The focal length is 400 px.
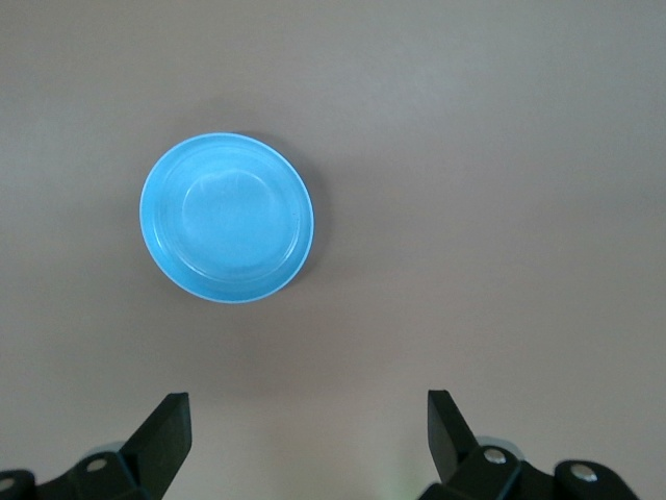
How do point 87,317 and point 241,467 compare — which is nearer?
point 87,317

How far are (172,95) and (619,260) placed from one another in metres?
0.56

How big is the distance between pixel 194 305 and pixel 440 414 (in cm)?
44.2

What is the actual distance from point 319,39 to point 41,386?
58.2 cm

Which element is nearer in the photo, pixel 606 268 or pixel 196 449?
pixel 606 268

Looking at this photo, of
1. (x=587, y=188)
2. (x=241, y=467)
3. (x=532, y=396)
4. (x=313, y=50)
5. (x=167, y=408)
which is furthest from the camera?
(x=241, y=467)

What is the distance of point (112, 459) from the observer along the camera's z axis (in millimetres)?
106

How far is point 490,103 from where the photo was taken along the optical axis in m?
0.44

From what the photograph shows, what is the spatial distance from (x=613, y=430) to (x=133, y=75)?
0.77 metres

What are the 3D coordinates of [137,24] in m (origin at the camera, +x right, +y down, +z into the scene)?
(-0.208, -0.240, 0.421)

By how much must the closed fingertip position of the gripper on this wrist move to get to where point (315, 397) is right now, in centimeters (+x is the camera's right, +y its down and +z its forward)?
(-1.6, 14.1, 39.0)

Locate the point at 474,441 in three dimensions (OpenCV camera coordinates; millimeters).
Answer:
(40, 55, 116)

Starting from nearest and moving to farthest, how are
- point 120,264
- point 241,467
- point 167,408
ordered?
point 167,408 < point 120,264 < point 241,467

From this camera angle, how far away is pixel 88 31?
0.42 metres

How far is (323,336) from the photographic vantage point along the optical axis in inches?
20.73

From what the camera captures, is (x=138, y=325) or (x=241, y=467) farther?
(x=241, y=467)

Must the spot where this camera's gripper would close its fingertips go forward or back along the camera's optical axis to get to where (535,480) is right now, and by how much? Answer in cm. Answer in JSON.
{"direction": "back", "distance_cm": 6.3}

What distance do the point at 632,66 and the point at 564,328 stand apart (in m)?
0.32

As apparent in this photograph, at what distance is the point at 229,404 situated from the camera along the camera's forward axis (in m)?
0.56

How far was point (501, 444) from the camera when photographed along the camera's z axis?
22.64 inches

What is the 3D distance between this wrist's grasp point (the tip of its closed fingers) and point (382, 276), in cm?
34.6

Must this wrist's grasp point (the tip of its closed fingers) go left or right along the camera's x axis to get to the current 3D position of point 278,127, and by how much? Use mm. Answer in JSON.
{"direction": "left", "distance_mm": 53}

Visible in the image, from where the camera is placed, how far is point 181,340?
20.83 inches

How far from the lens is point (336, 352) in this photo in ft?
1.75

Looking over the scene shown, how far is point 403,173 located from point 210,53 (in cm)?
24.7

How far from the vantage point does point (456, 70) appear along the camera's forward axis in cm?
43.2

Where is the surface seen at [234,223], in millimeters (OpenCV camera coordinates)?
(-119, -33, 478)
